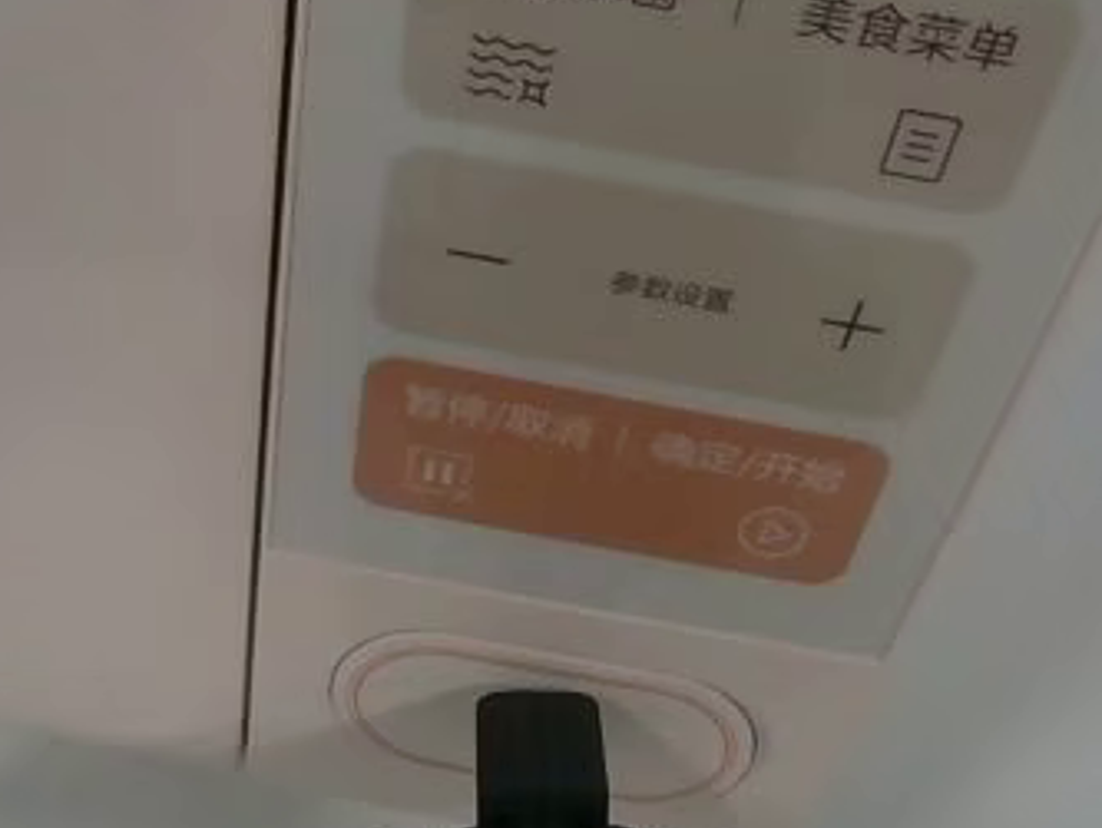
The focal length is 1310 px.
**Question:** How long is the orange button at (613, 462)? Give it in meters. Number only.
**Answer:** 0.058

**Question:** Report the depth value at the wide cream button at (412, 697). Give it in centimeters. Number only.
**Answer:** 17.5

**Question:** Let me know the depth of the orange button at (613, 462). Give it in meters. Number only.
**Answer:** 0.146

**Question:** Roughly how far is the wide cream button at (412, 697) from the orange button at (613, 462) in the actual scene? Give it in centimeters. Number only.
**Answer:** 5.1

